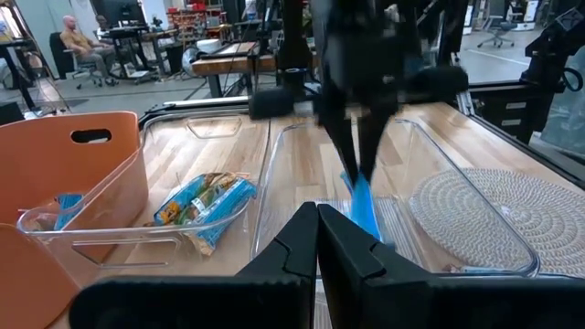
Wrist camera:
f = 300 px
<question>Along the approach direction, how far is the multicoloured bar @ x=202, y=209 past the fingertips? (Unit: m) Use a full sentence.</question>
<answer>Along the gripper's pointing direction, the multicoloured bar @ x=202, y=209 lies ahead of the fingertips by 0.219 meters.</answer>
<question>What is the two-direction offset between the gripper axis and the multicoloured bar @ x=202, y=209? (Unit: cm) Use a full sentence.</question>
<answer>The alignment correction needed for the multicoloured bar @ x=202, y=209 in the gripper's frame is 12.2 centimeters left and 11.3 centimeters down.</answer>
